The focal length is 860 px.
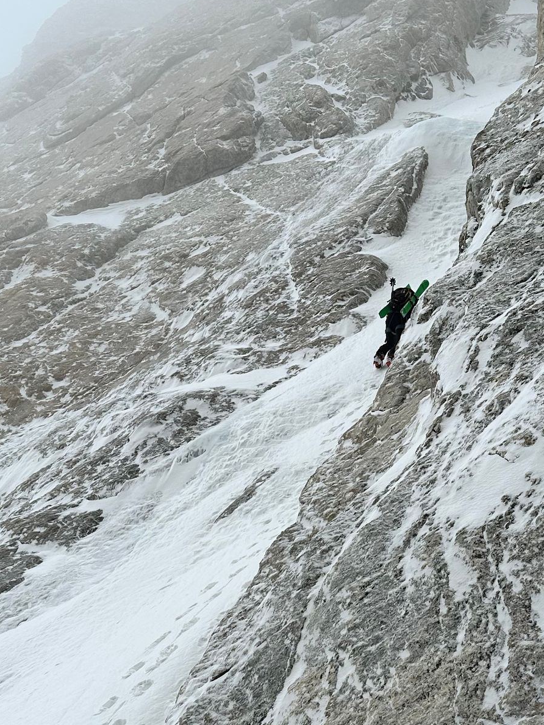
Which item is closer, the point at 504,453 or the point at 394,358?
the point at 504,453

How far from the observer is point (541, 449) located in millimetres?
7481

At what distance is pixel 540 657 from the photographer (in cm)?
616

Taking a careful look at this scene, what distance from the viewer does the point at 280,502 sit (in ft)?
45.9

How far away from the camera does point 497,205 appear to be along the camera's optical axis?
13.6m

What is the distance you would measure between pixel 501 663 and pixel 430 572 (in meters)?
1.33

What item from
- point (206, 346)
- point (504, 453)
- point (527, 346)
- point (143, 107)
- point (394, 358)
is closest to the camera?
point (504, 453)

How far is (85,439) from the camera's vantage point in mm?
20668

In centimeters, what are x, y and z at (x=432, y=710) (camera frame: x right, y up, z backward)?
(128, -278, -655)

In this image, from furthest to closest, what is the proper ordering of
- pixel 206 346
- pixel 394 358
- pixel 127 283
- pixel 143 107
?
pixel 143 107
pixel 127 283
pixel 206 346
pixel 394 358

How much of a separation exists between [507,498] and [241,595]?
467 centimetres

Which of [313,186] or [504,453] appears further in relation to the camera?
[313,186]

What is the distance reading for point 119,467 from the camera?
1855cm

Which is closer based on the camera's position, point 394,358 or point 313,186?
point 394,358

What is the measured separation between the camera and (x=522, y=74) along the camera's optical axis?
45.5 metres

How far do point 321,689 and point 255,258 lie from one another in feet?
71.9

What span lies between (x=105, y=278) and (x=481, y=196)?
63.0ft

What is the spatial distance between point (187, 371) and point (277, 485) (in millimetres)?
8448

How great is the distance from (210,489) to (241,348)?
672 centimetres

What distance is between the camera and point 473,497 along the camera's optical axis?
768 centimetres

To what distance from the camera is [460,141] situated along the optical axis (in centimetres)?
3160

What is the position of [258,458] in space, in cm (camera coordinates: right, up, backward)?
(-24, -191, -1671)

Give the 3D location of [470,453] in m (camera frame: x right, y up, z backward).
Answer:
(1.94, -0.90, -8.30)
